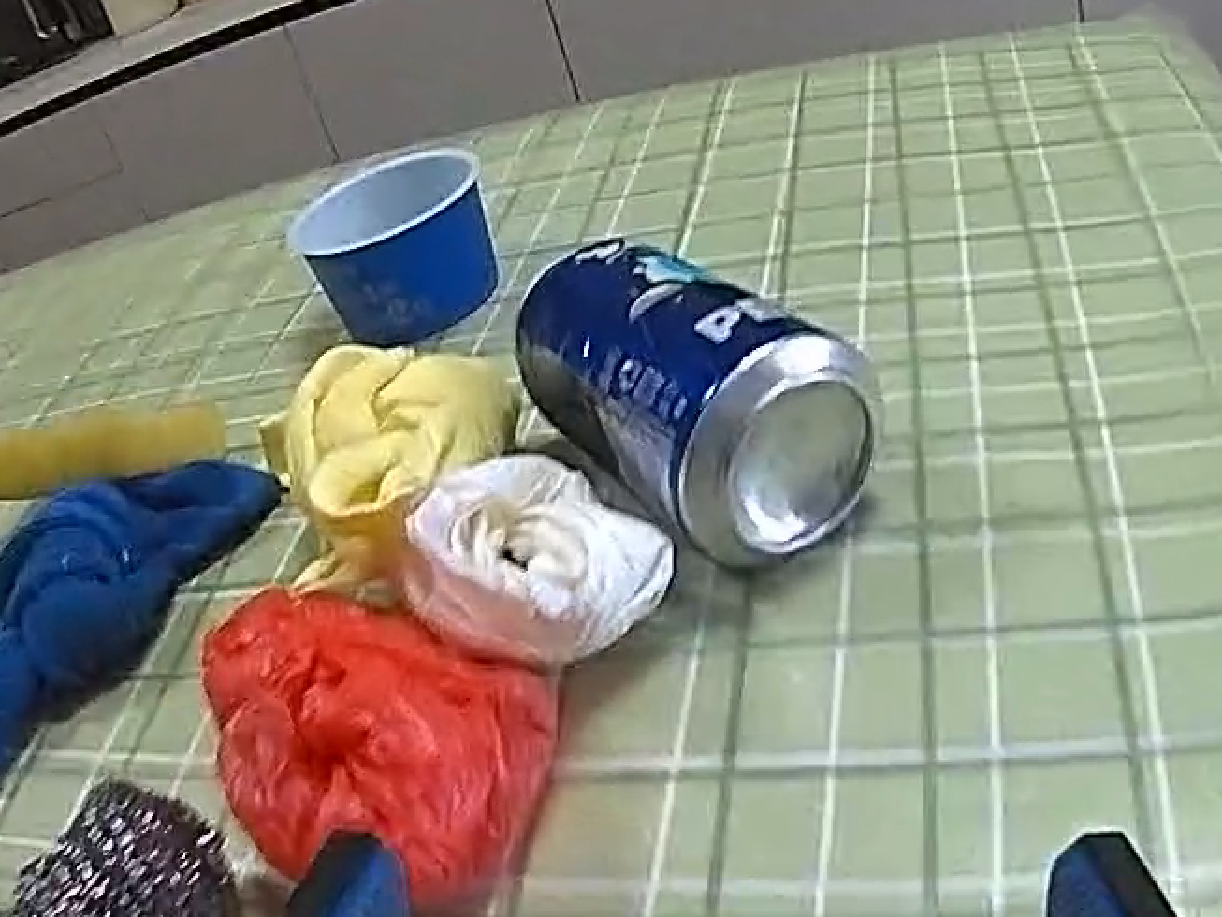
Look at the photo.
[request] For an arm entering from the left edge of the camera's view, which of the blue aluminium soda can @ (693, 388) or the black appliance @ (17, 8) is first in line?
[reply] the black appliance
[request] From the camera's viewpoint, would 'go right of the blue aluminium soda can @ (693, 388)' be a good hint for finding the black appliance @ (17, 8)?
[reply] no
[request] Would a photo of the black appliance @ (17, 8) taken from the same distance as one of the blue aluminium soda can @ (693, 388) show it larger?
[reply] yes
